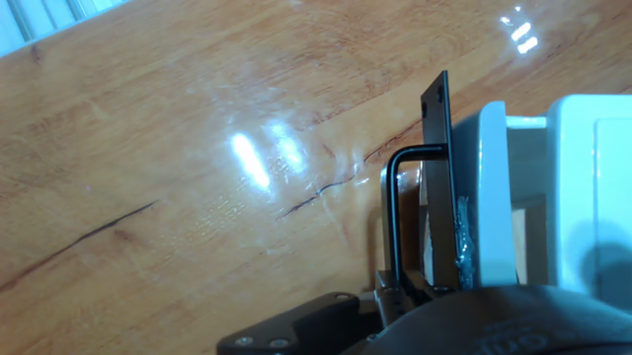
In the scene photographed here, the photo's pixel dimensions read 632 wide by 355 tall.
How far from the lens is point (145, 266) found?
365mm

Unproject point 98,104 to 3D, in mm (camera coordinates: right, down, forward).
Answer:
(-188, -63, 376)

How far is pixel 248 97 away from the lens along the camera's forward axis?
0.38 metres

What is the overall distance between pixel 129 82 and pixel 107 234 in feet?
0.42

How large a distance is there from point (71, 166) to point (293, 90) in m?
0.19

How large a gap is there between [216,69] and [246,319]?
21.2 centimetres

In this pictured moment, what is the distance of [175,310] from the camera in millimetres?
363

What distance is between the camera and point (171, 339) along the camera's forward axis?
0.36 m

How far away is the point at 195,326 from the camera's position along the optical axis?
36.3cm

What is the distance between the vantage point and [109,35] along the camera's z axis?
0.38 m

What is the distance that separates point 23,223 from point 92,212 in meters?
0.06

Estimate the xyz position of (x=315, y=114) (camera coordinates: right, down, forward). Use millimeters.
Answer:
(-6, -56, 385)

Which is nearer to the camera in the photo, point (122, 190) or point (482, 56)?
point (122, 190)

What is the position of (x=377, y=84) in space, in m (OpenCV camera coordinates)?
(0.048, -0.083, 0.390)

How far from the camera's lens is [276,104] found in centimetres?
38.4

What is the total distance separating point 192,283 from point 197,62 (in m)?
0.19

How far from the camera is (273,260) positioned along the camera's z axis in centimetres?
37.2

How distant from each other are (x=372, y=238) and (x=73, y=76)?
0.940 ft

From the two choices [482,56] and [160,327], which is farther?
[482,56]

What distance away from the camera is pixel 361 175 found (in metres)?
0.38
